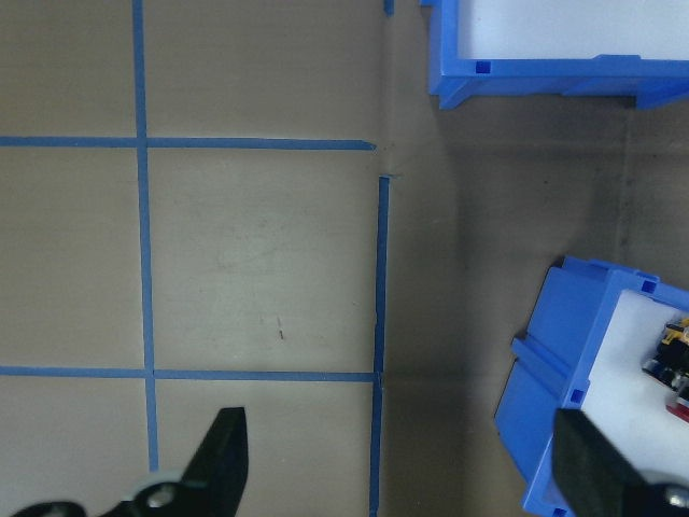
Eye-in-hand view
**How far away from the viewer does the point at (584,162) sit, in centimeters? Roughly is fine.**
About 49 centimeters.

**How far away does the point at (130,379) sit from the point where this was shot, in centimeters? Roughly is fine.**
Around 53 centimeters.

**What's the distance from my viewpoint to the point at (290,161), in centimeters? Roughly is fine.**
50 centimeters or so.

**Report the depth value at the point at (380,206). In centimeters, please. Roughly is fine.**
50 centimeters from the camera.

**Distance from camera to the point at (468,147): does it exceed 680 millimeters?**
No.

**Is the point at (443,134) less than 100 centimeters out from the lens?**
Yes.

